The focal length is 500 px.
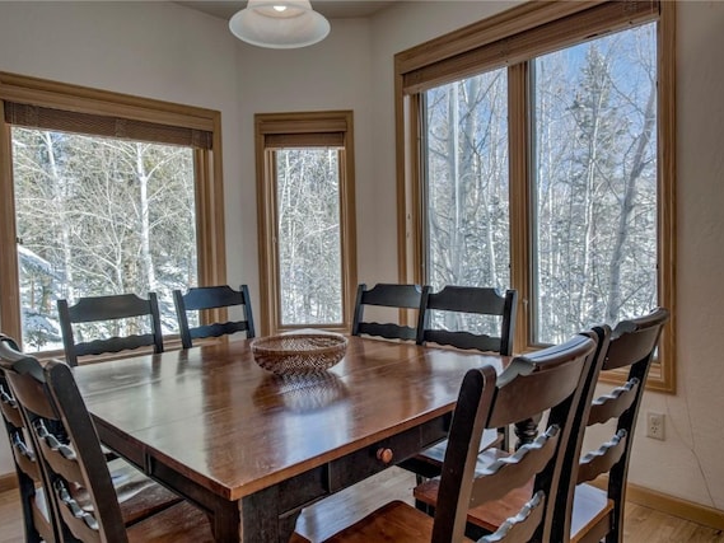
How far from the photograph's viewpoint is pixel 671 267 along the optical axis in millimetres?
2192

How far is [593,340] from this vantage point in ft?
3.21

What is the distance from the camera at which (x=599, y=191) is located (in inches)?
97.2

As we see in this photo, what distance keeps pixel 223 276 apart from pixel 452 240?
155 cm

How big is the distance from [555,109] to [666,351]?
1292 mm

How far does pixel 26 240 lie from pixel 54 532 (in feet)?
6.40

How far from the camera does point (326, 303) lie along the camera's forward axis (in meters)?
3.56

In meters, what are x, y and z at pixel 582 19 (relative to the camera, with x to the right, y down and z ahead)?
(1.04, -1.19, 2.40)

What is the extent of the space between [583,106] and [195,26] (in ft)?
7.98

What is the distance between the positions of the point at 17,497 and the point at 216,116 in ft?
8.12

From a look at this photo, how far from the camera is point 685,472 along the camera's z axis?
2.18 m

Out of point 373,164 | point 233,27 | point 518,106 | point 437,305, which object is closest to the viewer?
point 233,27

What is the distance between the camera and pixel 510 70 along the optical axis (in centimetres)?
274

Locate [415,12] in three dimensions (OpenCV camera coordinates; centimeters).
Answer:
(33, -162, 312)

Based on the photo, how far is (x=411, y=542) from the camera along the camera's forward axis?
122 centimetres

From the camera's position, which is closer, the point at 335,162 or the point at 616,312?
the point at 616,312

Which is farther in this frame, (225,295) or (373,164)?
(373,164)

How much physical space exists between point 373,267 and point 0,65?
2.38m

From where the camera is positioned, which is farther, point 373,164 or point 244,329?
point 373,164

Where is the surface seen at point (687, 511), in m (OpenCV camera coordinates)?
(1.38, 1.02, 2.16)

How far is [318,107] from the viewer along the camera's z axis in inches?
133

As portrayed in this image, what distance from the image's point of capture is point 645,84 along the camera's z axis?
2.29 m

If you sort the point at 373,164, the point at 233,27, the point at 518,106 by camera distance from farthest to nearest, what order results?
the point at 373,164 > the point at 518,106 > the point at 233,27
